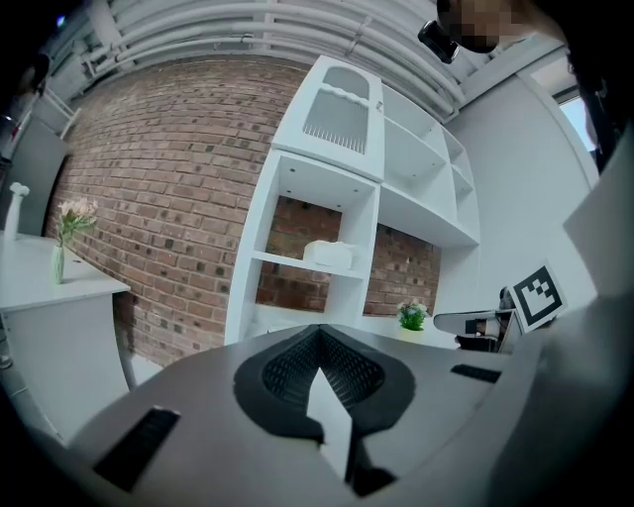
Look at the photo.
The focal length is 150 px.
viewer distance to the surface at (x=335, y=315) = 44 cm
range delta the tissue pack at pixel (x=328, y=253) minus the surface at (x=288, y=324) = -7 cm
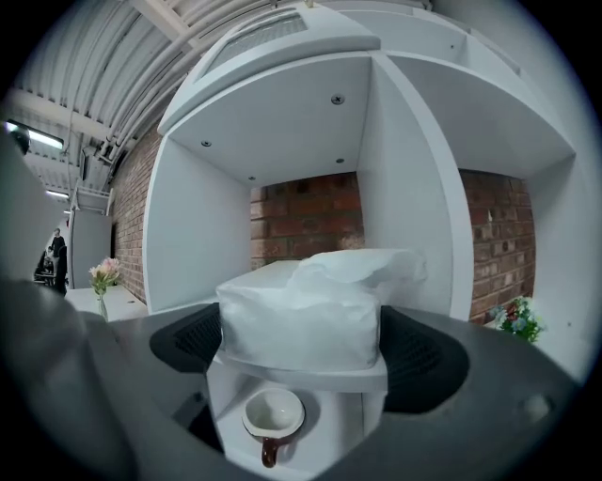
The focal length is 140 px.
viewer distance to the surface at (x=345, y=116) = 14 cm
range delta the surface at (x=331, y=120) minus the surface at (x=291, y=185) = -26 cm
